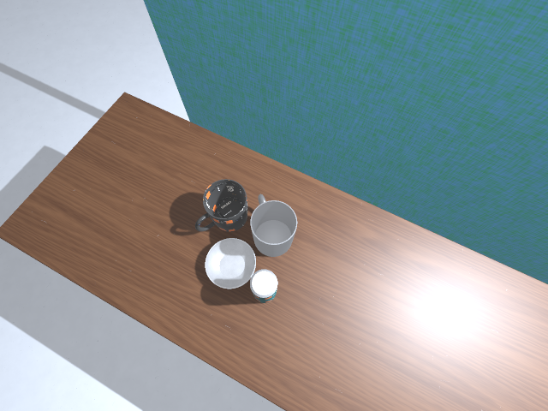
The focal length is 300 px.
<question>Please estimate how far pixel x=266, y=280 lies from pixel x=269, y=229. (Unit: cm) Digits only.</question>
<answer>19.5</answer>
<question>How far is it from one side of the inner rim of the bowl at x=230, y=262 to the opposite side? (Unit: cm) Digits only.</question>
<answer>11.1</answer>
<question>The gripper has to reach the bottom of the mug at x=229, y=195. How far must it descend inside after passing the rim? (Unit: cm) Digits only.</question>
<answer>10.2</answer>
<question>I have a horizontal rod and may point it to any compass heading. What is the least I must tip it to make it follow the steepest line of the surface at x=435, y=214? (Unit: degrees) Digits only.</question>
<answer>90</answer>
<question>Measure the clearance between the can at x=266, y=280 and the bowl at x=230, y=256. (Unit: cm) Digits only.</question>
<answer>1.3</answer>
